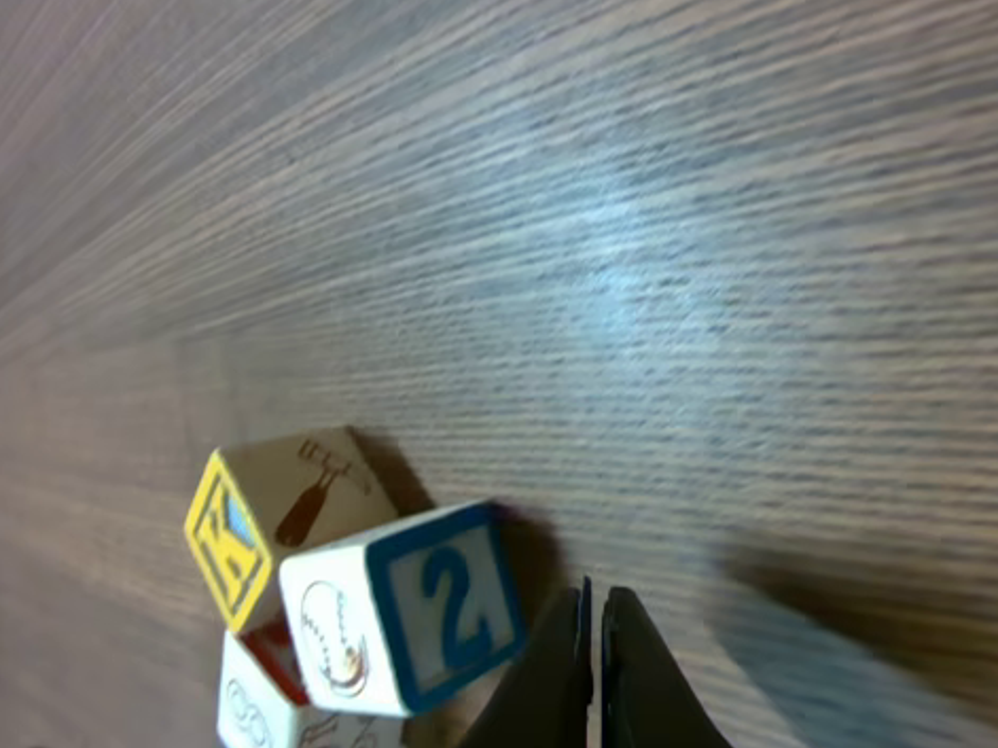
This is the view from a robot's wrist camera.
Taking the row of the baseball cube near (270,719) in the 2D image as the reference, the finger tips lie above it.
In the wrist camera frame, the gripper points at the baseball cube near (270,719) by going down.
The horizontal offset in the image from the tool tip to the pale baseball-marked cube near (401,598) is 3 cm to the left.
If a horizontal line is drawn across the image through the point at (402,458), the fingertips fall below it.
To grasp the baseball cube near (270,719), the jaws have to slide left.
